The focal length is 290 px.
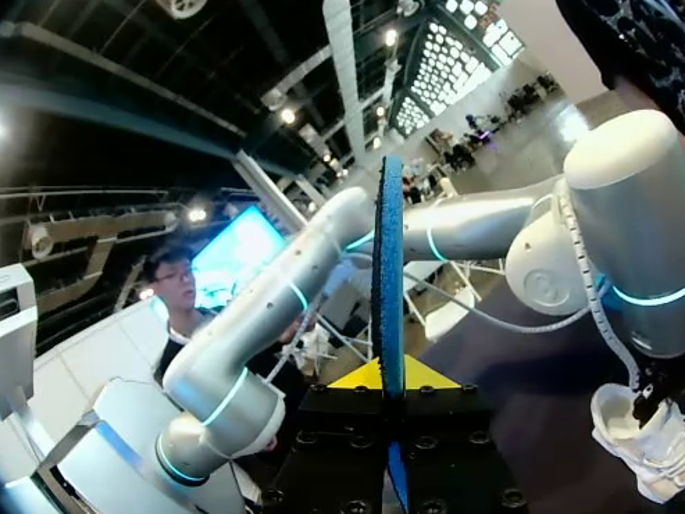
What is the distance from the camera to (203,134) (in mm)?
5684

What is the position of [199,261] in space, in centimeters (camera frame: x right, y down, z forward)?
(-98.2, 3.7, 182.7)

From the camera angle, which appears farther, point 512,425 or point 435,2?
point 435,2

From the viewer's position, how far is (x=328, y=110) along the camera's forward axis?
7.628m

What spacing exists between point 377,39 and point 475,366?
7.517 meters

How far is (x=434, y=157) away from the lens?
7220 millimetres

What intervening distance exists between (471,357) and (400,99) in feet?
27.042

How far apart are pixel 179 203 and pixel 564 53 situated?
9.086 metres

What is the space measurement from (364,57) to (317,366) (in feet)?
22.728

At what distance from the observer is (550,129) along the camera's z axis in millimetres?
4027

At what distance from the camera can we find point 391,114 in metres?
7.513

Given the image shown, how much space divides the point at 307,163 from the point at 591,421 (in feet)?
28.046

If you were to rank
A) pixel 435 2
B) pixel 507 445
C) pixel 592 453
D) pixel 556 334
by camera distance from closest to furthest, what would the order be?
1. pixel 592 453
2. pixel 507 445
3. pixel 556 334
4. pixel 435 2

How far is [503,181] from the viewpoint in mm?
4133

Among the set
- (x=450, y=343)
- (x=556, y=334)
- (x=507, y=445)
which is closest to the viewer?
(x=507, y=445)

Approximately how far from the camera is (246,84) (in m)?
5.330

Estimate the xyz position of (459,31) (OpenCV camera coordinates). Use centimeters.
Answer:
(267.4, -581.7, 538.5)

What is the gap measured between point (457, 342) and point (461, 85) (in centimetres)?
796.6

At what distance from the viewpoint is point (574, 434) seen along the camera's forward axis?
1.032ft

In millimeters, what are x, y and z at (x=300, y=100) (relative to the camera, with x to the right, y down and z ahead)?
(-1176, -3830, 6503)

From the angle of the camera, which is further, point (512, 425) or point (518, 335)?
point (518, 335)

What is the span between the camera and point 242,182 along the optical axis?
24.574 ft
